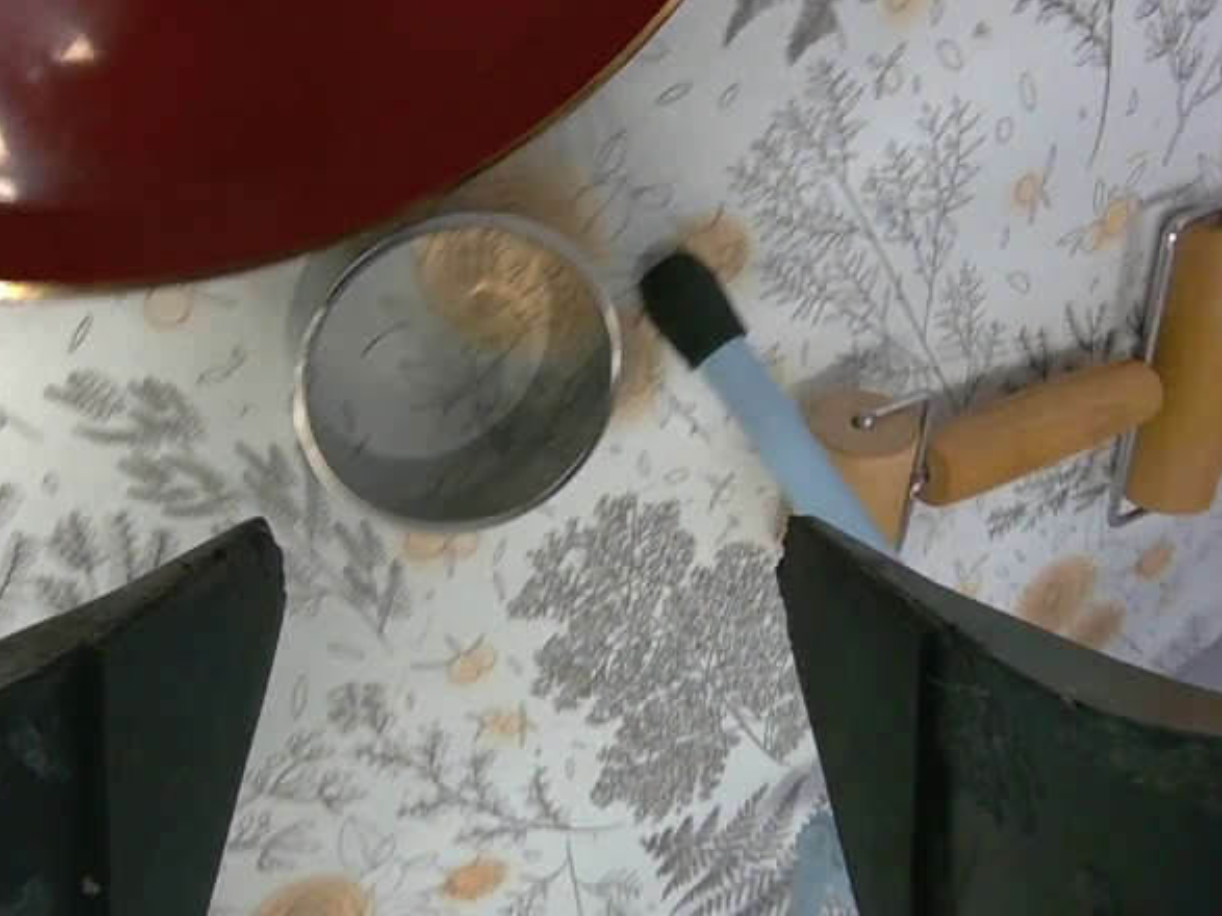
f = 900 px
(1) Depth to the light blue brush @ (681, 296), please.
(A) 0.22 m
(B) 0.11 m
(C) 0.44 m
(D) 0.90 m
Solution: A
